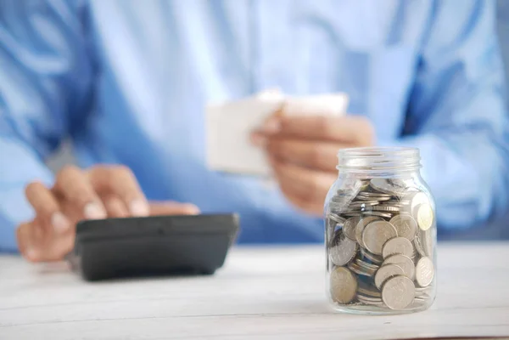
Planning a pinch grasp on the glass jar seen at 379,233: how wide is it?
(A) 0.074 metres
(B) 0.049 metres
A
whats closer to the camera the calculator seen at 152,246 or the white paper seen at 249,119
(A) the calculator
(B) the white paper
A
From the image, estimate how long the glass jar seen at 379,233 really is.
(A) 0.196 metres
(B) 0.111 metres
B
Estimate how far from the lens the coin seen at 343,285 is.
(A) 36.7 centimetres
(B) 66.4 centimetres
B
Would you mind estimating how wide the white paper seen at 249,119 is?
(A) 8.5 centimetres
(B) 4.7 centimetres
A
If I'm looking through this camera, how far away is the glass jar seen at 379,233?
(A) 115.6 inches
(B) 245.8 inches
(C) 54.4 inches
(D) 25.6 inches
D
